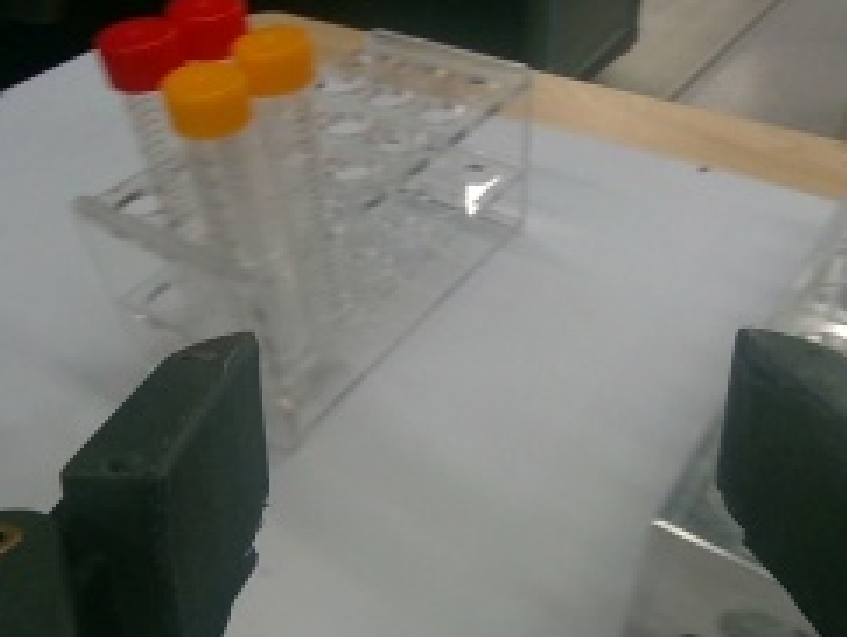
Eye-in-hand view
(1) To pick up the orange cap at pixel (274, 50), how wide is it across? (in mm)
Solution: 20mm or so.
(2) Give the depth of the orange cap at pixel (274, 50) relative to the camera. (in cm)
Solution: Estimated at 19.5cm.
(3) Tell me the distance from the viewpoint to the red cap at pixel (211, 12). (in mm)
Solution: Estimated at 201mm.
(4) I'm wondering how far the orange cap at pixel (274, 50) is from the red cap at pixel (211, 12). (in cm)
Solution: It comes to 2.3cm.
